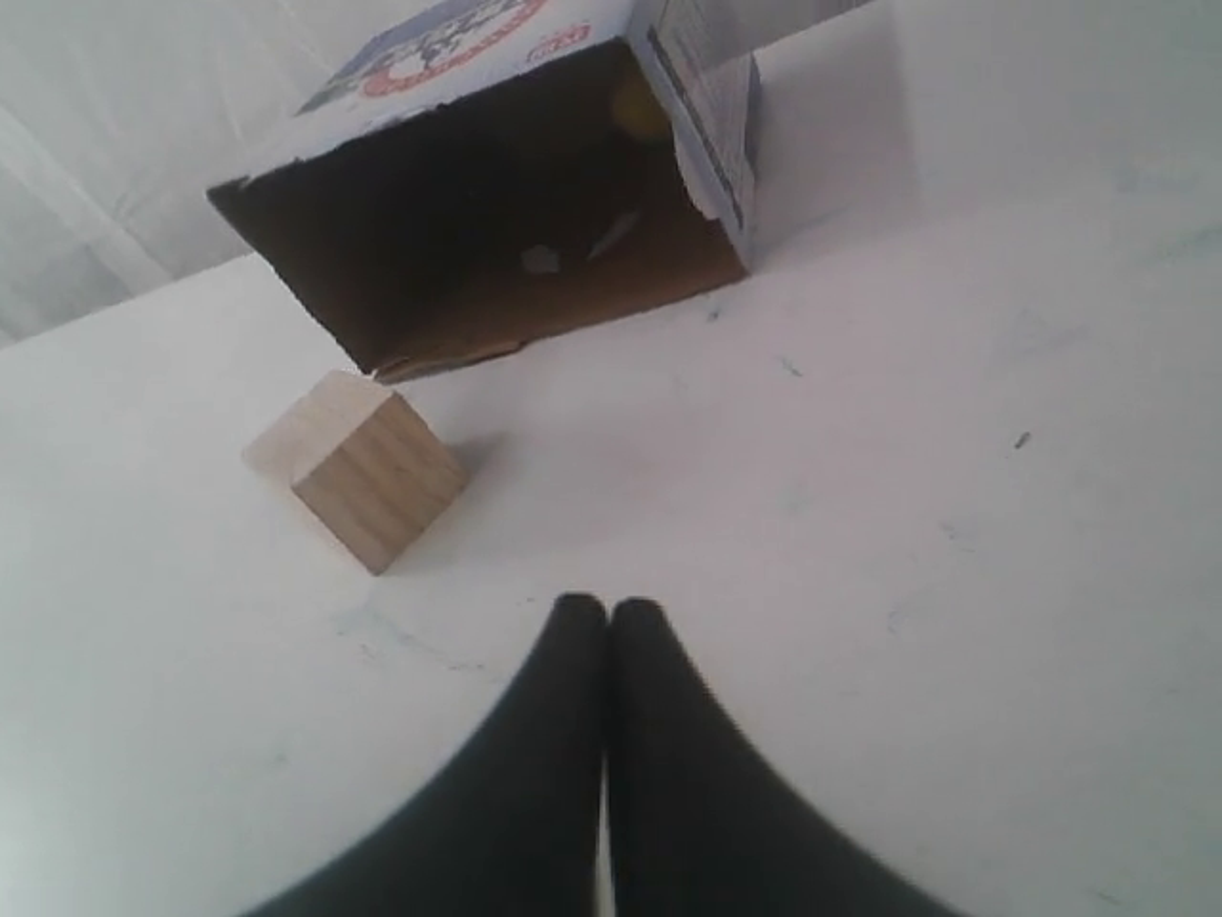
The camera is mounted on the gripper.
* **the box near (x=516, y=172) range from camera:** 67.3 cm.
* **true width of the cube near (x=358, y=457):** 8.1 cm.
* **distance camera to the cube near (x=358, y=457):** 39.4 cm.
